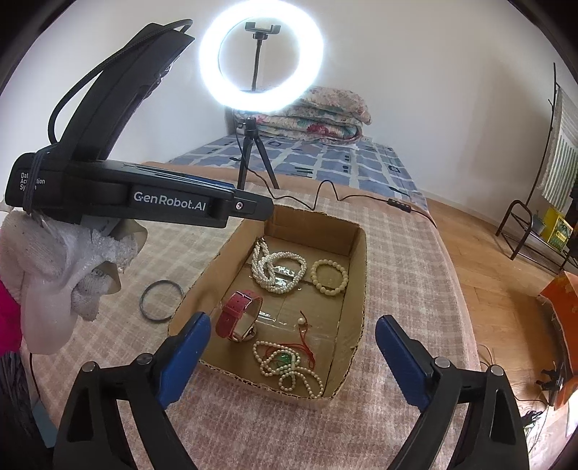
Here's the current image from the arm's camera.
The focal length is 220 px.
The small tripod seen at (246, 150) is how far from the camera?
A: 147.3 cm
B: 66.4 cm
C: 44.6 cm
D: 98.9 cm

C

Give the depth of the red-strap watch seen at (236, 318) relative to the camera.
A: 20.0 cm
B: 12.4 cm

A

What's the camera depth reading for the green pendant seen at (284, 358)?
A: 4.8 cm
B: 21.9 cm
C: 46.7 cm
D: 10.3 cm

B

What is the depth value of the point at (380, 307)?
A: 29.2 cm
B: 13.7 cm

A

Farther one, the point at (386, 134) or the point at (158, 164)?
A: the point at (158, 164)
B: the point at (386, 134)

B

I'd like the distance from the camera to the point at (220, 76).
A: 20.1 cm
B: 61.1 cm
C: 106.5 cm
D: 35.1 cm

D

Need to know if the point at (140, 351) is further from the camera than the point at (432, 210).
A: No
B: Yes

A

